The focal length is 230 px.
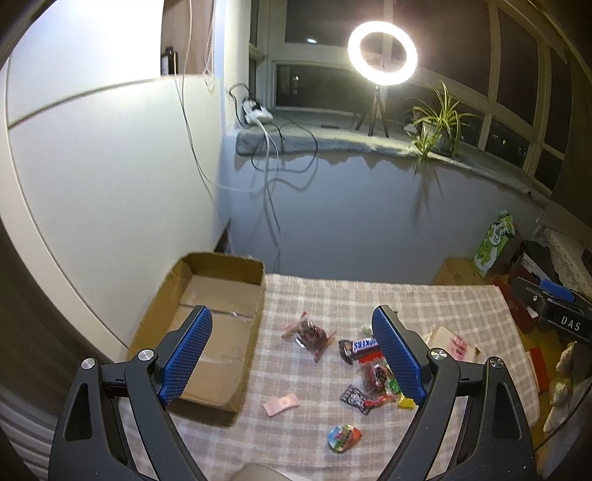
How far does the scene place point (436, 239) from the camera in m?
0.85

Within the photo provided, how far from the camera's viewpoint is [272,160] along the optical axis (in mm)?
702

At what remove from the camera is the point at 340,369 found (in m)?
0.31

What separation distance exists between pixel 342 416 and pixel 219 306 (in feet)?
0.89

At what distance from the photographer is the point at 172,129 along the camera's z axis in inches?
14.55

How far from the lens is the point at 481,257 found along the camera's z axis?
0.83 meters

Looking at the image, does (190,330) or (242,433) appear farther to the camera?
(242,433)

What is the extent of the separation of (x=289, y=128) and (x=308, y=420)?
76.6 cm

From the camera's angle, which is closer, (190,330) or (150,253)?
(190,330)

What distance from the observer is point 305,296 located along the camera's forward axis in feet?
1.37

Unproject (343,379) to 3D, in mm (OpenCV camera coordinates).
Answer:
(78, 196, 295)

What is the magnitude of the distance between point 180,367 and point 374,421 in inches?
11.93

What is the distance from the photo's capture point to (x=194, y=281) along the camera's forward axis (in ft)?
1.38

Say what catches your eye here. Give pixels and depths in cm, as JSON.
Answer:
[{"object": "round colourful sweet", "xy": [344, 437], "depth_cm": 21.2}, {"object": "pink wrapper", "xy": [281, 404], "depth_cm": 26.1}, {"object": "empty cardboard box", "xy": [218, 315], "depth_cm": 37.0}, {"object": "dark sweet bag", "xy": [310, 333], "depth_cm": 32.7}]

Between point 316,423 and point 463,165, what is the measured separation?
906mm

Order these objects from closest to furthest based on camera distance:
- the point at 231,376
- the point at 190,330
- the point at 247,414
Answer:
the point at 190,330 < the point at 247,414 < the point at 231,376

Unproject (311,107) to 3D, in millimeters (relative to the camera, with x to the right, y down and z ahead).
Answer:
(132, -891, 1260)

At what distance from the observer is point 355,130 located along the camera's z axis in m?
0.79
